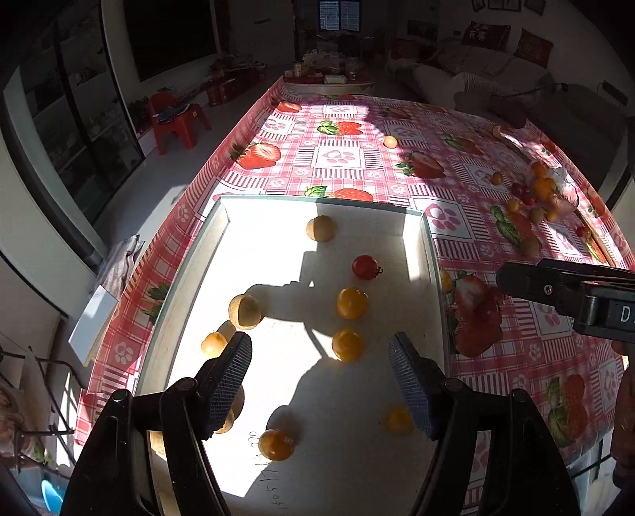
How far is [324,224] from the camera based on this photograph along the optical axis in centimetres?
22.4

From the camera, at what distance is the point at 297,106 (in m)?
0.477

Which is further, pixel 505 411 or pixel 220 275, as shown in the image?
pixel 220 275

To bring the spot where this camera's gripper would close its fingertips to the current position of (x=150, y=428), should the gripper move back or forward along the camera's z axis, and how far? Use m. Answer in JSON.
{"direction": "back", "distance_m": 0.079}

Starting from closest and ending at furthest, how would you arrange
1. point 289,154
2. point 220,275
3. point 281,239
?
point 220,275, point 281,239, point 289,154

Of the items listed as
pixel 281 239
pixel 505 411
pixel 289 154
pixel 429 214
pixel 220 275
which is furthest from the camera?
pixel 289 154

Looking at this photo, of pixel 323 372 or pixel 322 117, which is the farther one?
pixel 322 117

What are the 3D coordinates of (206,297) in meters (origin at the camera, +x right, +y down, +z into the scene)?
(-0.101, 0.023, 0.200)

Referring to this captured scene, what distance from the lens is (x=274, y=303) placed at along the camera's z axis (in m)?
0.195

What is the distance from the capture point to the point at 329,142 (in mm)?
361

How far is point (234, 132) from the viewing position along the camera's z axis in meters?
0.304

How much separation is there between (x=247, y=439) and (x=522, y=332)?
25.5cm

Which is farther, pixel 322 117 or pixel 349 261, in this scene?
pixel 322 117

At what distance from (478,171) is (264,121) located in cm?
39.3

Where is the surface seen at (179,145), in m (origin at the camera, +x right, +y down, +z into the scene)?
(-1.187, -1.059, 1.620)

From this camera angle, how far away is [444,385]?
0.223ft

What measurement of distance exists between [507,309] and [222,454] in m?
0.275

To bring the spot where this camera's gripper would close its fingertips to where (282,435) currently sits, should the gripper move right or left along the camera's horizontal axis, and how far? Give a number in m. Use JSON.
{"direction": "left", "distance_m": 0.022}

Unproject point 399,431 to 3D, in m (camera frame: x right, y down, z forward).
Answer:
(0.051, 0.103, 0.127)

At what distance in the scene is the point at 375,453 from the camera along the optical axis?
12.8cm

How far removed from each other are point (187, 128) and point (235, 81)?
157.2 cm

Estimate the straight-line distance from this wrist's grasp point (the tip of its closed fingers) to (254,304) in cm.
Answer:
6.6

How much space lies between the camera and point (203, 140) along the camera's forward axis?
1.625 metres

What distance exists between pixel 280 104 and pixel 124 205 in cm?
140.7

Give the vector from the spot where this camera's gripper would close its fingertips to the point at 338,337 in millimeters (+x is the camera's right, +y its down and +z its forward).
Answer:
(13, 10, 30)

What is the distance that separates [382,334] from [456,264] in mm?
113

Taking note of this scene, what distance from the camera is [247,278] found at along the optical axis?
210mm
